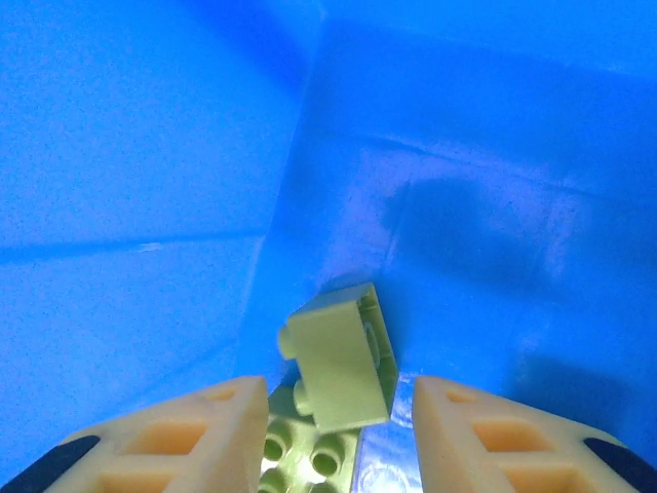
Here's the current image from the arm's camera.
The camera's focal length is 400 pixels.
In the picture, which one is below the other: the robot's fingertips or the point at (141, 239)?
The robot's fingertips appear below the point at (141, 239) in the picture.
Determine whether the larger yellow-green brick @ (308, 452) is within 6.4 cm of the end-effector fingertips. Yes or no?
yes
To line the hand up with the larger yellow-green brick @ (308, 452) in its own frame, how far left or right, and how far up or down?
In gripper coordinates, pointing the fingers straight at the larger yellow-green brick @ (308, 452) calls for a shift of 0.9 cm left and 3.3 cm down.
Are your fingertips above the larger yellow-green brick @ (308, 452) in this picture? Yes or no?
Yes.
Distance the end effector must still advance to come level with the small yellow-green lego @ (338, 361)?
Measured along the approach axis, the fingertips are short of the small yellow-green lego @ (338, 361) by 1.0 cm.
